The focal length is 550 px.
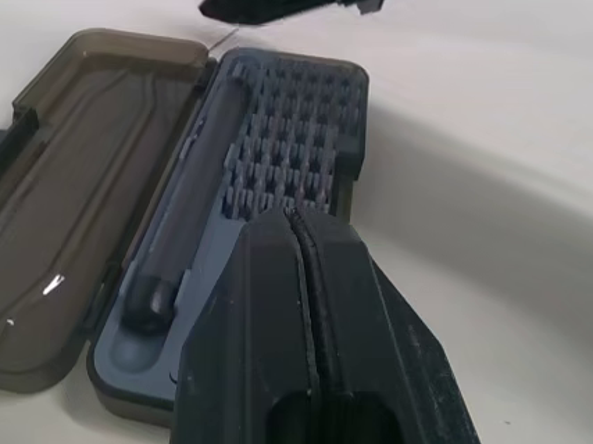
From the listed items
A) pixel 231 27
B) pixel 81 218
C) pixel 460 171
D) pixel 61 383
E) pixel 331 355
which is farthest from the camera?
pixel 231 27

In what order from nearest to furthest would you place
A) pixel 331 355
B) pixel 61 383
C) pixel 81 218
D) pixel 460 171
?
pixel 331 355
pixel 61 383
pixel 81 218
pixel 460 171

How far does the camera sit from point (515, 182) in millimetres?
261

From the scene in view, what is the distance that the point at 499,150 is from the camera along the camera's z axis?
276 millimetres

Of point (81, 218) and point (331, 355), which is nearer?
point (331, 355)

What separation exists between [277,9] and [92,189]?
0.110 metres

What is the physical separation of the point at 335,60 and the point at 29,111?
0.509ft

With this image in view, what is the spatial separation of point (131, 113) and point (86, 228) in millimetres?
74

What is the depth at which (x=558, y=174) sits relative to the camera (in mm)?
270

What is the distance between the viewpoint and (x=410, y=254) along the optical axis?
0.734ft

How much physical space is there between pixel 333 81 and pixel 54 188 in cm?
14.1

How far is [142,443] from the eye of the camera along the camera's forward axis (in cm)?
16.2

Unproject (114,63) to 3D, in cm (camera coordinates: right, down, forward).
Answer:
(-9.9, -8.7, 28.6)

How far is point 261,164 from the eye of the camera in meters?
0.225

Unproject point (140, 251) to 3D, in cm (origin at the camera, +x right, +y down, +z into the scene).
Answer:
(-5.4, 1.1, 18.9)

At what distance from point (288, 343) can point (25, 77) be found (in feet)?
0.901

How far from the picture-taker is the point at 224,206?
210 mm

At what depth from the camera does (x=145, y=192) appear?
0.731 feet

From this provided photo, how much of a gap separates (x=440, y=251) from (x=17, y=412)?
16.2 centimetres

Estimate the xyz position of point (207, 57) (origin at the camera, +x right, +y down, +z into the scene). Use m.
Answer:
(-0.048, -0.089, 0.288)

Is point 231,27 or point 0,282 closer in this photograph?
point 0,282

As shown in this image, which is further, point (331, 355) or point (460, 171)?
point (460, 171)

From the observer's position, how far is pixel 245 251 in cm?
7.6
